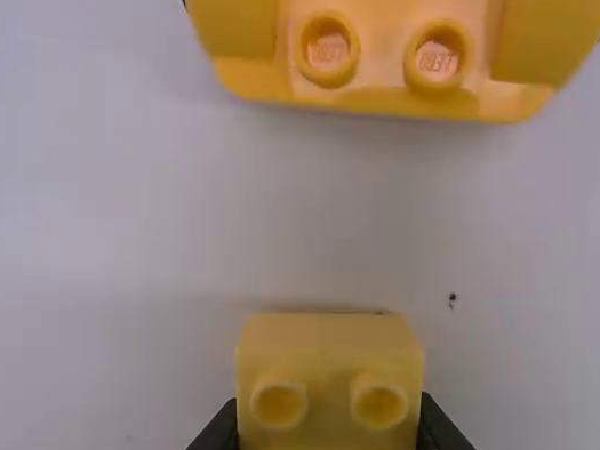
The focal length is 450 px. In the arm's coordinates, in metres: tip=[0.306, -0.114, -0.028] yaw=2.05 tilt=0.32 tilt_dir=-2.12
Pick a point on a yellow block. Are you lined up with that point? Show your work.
Yellow block: pixel (327, 347)
Spot straight below the gripper: (327, 420)
Offset right in the image: about 0.003 m
Offset up in the image: about 0.022 m
Image right, in the arm's axes = (cos(yaw), sin(yaw)) = (cos(2.05), sin(2.05)) = (-0.461, 0.887)
Image up, in the arm's axes = (-sin(yaw), cos(yaw)) = (-0.887, -0.461)
Move = offset right * image right + offset up * image up = 0.003 * (-0.461, 0.887) + 0.022 * (-0.887, -0.461) = (-0.021, -0.007) m
New position = tip + move = (0.306, -0.114) + (-0.021, -0.007) = (0.285, -0.121) m
Length of the move = sqrt((-0.021)^2 + (-0.007)^2) = 0.022 m
Lined up (within 0.02 m)? 0.022 >= 0.02, so no
